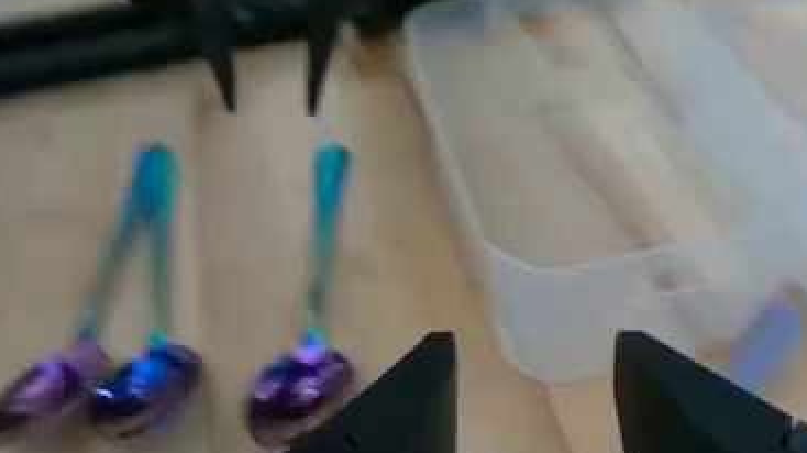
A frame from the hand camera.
> Would you agree or disagree that, from the camera's view, the iridescent spoon at (304, 377) is not on the gripper's left? Return JSON.
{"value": "disagree"}
> Viewing this photo on a small screen that starts at the top and scrolls down, which of the teal handle at (335, 157) or the iridescent spoon at (304, 377) comes into view last? Return JSON.
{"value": "the iridescent spoon"}
